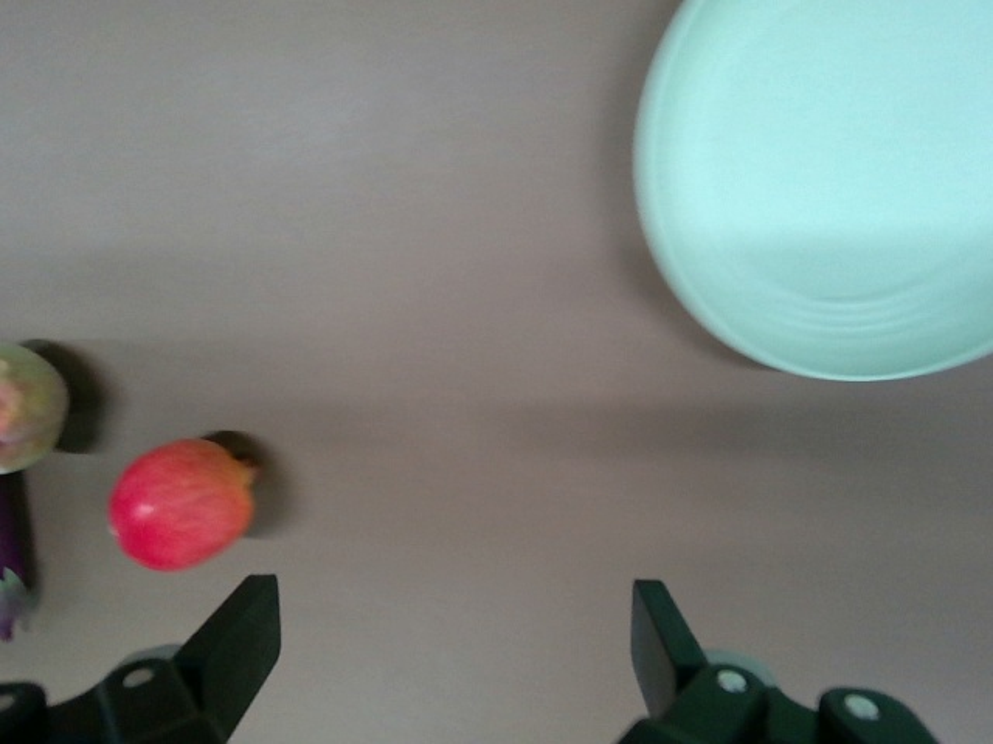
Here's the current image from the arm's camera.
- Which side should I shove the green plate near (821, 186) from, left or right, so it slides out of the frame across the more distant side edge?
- right
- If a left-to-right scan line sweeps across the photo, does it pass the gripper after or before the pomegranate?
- after
